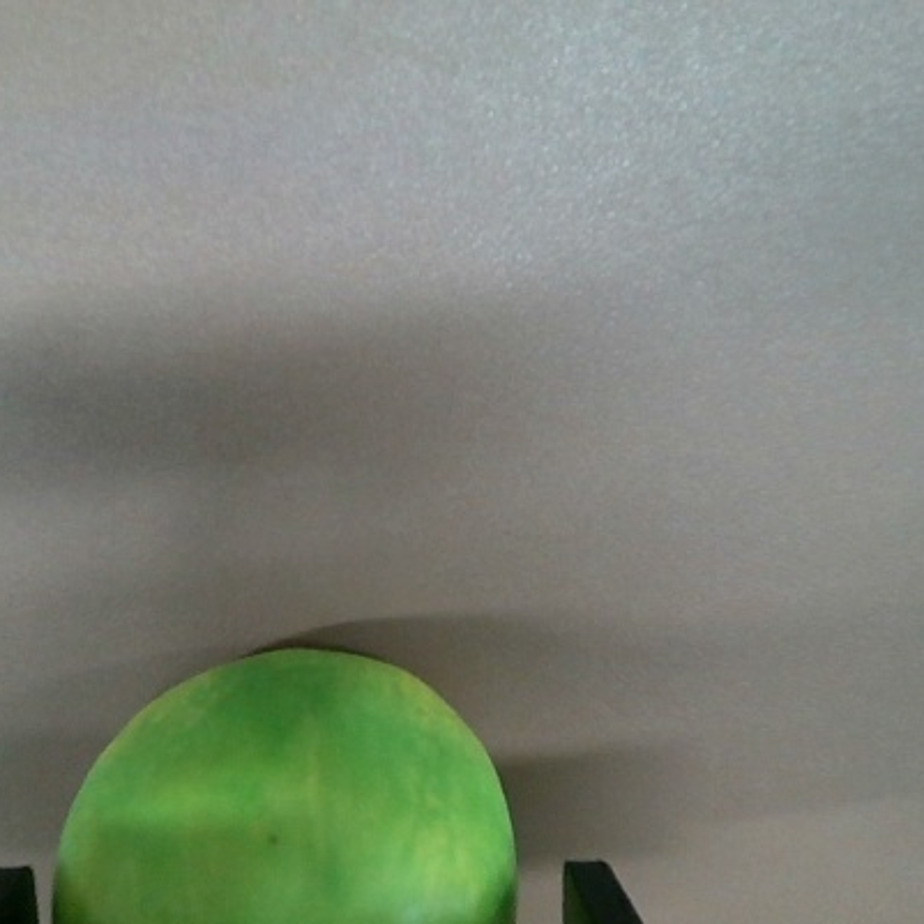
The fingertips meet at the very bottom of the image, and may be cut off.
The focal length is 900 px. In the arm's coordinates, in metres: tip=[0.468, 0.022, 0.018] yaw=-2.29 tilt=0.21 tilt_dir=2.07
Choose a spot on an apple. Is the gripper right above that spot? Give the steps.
Apple: at (284, 879)
Where the gripper would land: (301, 881)
Gap right in the image: about 0.002 m
Gap up in the image: about 0.026 m
Image right, in the arm's axes = (cos(yaw), sin(yaw)) = (cos(-2.29), sin(-2.29)) = (-0.659, -0.752)
Image up, in the arm's axes = (-sin(yaw), cos(yaw)) = (0.752, -0.659)
Move = gap right * image right + gap up * image up = 0.002 * (-0.659, -0.752) + 0.026 * (0.752, -0.659) = (0.018, -0.019) m
Goal = tip + move = (0.468, 0.022) + (0.018, -0.019) = (0.486, 0.003) m
Length of the move = sqrt(0.018^2 + (-0.019)^2) = 0.026 m
Lined up (within 0.02 m)? 0.026 >= 0.02, so no
